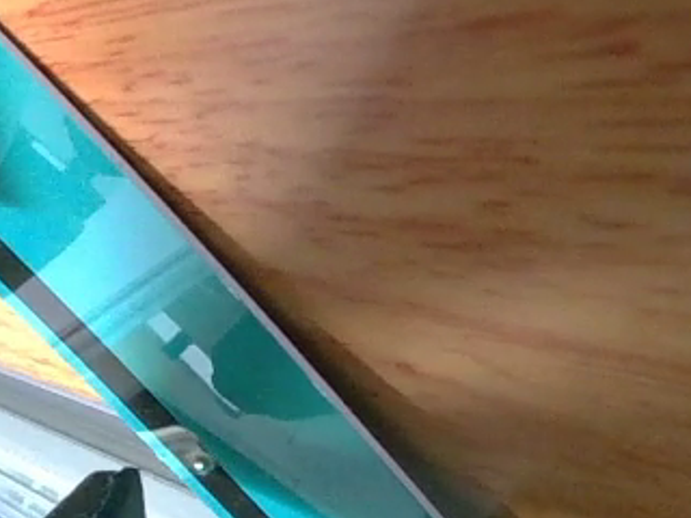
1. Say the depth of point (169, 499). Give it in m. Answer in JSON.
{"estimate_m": 0.134}
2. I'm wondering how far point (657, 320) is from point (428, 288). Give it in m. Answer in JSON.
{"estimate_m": 0.014}
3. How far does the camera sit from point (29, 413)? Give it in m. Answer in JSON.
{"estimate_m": 0.161}
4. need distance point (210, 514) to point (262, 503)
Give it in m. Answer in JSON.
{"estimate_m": 0.033}
